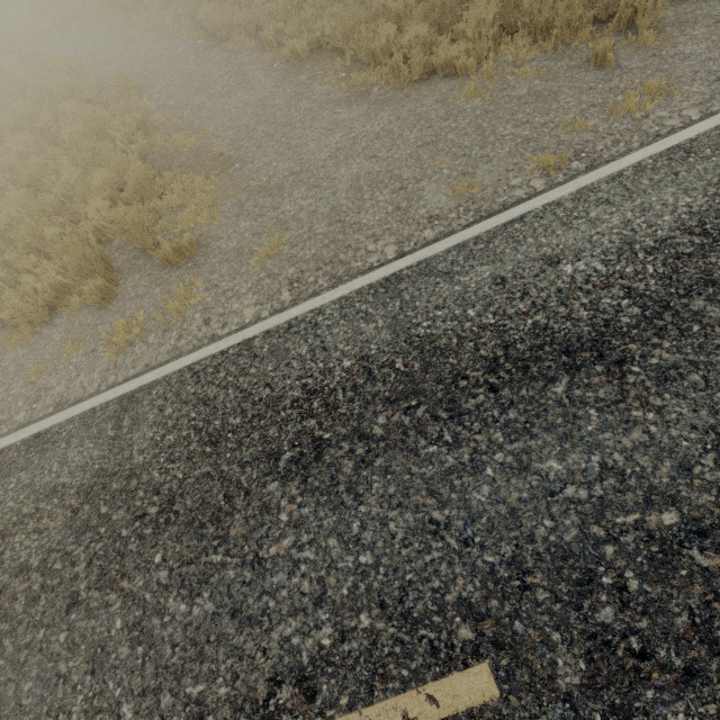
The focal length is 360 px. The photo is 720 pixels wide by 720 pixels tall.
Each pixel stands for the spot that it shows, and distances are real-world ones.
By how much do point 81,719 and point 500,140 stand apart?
295 inches

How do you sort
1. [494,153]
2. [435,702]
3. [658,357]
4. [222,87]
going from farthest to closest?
1. [222,87]
2. [494,153]
3. [658,357]
4. [435,702]

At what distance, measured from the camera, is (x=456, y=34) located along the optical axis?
7.09 metres

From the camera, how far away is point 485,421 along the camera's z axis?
9.93 ft

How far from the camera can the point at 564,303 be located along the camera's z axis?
133 inches

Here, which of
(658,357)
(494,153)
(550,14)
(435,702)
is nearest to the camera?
(435,702)

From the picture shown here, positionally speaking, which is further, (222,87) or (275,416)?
(222,87)

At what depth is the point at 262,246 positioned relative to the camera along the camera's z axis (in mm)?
5281

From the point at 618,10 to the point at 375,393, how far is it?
6.94 metres

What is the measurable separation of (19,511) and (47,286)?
361 cm

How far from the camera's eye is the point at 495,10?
5.93 meters

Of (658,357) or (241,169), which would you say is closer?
(658,357)

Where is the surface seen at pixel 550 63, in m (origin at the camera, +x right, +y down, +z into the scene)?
(2.98, -4.63, 5.62)

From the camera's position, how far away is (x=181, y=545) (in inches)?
126

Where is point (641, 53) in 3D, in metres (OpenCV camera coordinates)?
(4.05, -4.40, 5.17)

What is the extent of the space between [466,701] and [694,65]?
7546 mm

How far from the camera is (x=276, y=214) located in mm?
5609

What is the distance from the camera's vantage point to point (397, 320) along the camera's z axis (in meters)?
3.82

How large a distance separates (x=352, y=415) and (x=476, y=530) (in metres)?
1.39

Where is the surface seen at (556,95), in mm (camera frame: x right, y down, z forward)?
(2848, -3844, 5223)

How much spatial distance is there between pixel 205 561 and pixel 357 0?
457 inches

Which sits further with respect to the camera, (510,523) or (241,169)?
(241,169)

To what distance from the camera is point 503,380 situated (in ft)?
10.4
